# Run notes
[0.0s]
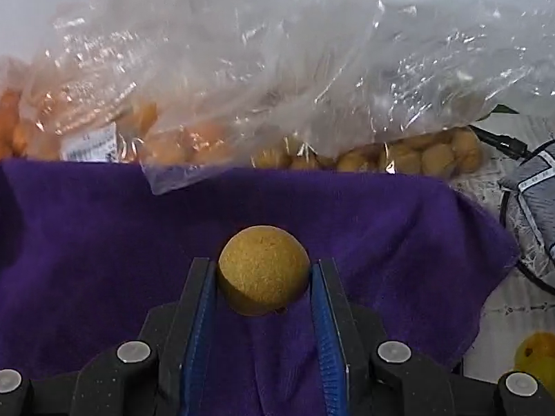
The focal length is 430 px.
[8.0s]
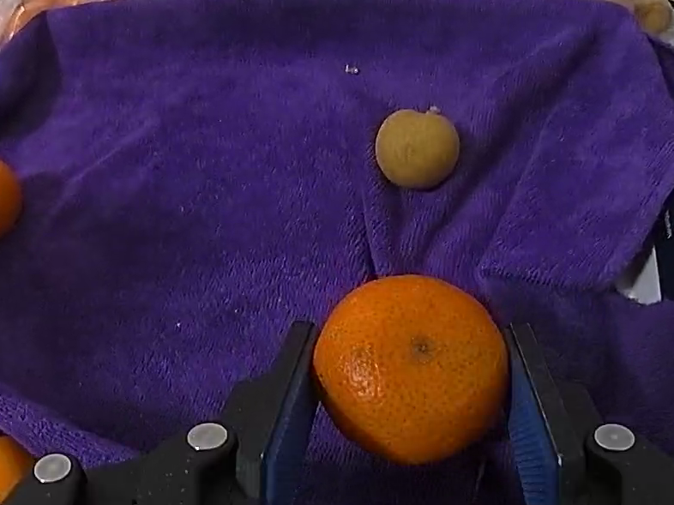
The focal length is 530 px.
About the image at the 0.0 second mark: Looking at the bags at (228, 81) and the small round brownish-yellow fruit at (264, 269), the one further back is the bags.
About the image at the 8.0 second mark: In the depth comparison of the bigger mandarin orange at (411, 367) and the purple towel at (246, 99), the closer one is the bigger mandarin orange.
